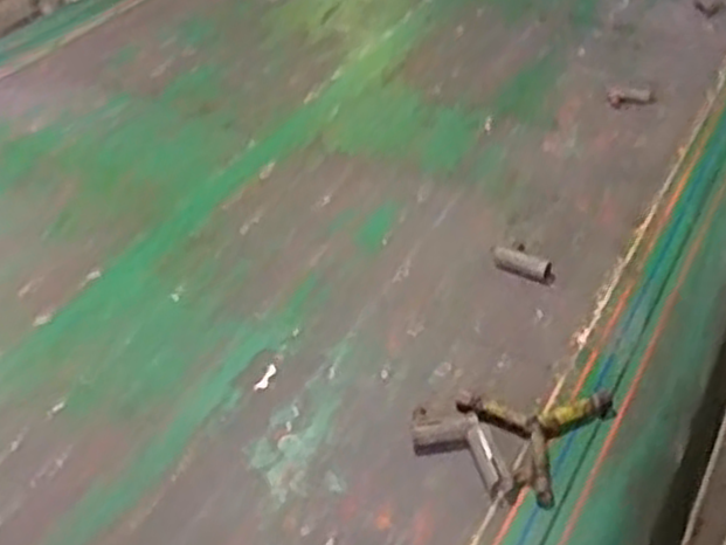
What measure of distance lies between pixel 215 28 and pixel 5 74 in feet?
1.120

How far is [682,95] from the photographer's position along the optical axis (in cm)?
127.9

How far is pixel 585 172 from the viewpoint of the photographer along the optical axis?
1132mm

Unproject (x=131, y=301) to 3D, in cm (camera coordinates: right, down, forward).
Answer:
(-25.2, 3.1, 97.8)

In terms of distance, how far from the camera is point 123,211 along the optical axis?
110.8cm

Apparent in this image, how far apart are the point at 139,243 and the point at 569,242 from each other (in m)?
0.503

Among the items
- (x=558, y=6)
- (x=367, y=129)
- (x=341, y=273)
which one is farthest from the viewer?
(x=558, y=6)

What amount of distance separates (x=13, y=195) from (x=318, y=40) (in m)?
0.581

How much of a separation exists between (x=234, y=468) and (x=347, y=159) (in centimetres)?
50.5

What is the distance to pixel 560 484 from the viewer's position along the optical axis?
75.4 centimetres

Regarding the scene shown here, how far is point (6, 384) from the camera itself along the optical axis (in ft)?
2.889

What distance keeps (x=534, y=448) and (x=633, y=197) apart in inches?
17.75

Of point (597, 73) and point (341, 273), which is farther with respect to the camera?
point (597, 73)

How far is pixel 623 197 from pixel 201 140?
0.567m

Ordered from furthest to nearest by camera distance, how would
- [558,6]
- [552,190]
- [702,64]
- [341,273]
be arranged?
[558,6], [702,64], [552,190], [341,273]

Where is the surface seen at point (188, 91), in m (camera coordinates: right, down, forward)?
(-0.258, -0.268, 1.338)

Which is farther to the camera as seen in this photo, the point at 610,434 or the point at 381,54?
the point at 381,54

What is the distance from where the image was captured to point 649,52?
1.402 meters

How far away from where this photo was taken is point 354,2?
1.616 meters

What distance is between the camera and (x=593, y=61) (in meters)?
1.360

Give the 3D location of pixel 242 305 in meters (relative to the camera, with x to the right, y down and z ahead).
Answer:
(-0.129, 0.036, 0.958)

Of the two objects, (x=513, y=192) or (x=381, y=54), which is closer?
(x=513, y=192)

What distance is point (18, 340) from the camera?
940mm
